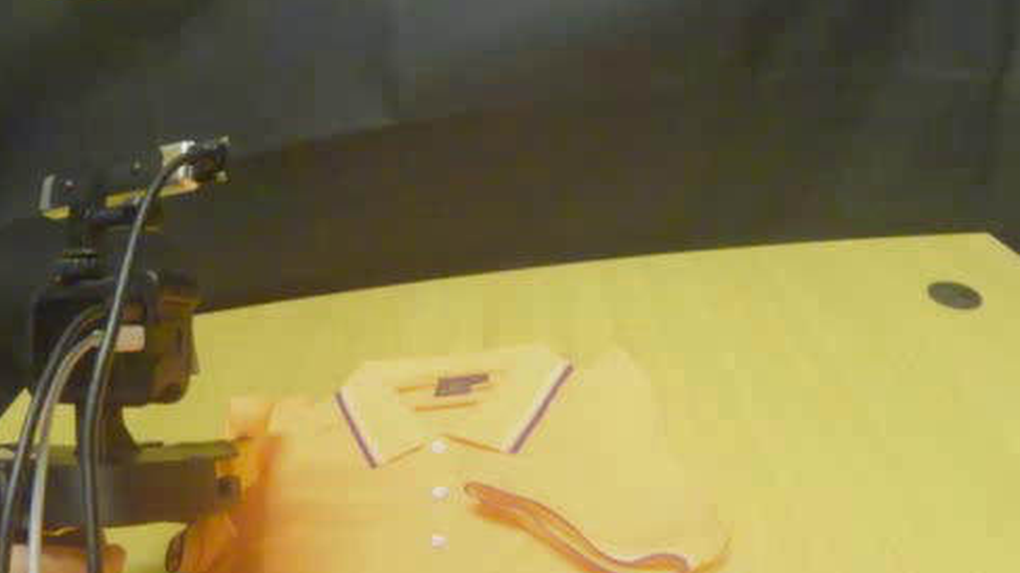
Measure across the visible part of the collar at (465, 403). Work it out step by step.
True size: about 15.3 cm
Edges: (345, 417), (555, 394)
Size in the image = sqrt((555 - 345)^2 + (417 - 394)^2) = 211 px
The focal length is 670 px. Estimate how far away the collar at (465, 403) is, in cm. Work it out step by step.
Depth = focal length * true size / size in the image = 670 * 15.3 / 211 = 48.6 cm
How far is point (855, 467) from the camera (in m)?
0.396
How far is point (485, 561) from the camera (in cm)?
34.8
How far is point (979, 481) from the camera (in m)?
0.370
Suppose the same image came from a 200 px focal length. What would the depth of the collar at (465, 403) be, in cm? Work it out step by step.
Depth = focal length * true size / size in the image = 200 * 15.3 / 211 = 14.5 cm
